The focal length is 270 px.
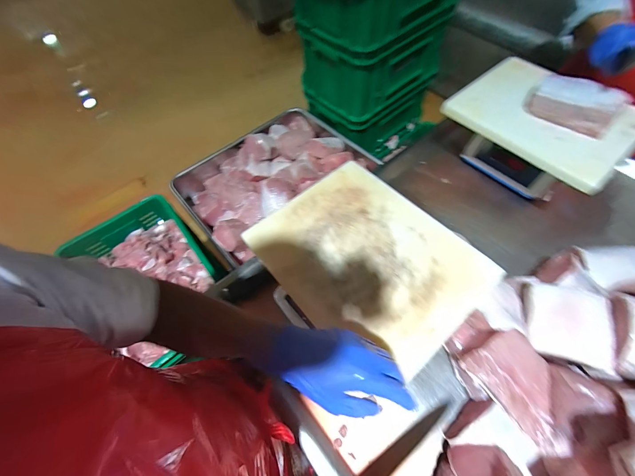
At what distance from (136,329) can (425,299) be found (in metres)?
0.410

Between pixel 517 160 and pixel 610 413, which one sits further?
pixel 517 160

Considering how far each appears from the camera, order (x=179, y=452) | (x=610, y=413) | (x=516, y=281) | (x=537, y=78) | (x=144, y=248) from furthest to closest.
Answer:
1. (x=144, y=248)
2. (x=537, y=78)
3. (x=516, y=281)
4. (x=610, y=413)
5. (x=179, y=452)

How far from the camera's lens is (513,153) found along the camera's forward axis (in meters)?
0.697

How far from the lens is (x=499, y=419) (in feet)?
1.502

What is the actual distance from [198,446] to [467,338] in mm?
501

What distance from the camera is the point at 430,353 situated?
410 millimetres

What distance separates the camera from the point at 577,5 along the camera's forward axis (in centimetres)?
78.0

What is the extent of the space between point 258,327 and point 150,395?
14.0cm

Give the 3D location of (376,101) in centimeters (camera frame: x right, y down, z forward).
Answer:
(23.2, -53.5, 106.1)

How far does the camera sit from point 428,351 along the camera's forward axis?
16.22 inches

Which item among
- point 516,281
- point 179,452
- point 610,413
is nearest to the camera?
point 179,452

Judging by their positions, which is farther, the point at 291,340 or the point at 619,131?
the point at 619,131

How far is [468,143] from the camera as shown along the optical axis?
2.604 feet

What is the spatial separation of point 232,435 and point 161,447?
0.123 meters

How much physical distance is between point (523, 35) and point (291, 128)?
142.4cm

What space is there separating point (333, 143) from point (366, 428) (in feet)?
3.128

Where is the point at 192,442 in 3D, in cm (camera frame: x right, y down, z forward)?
(-10.4, 16.9, 22.5)

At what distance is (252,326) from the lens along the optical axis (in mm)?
341

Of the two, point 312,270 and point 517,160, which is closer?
point 312,270

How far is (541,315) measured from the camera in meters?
0.487

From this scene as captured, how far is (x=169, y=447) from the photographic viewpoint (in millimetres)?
202

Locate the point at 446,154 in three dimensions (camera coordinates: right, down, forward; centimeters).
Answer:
(40.1, -26.0, 84.5)
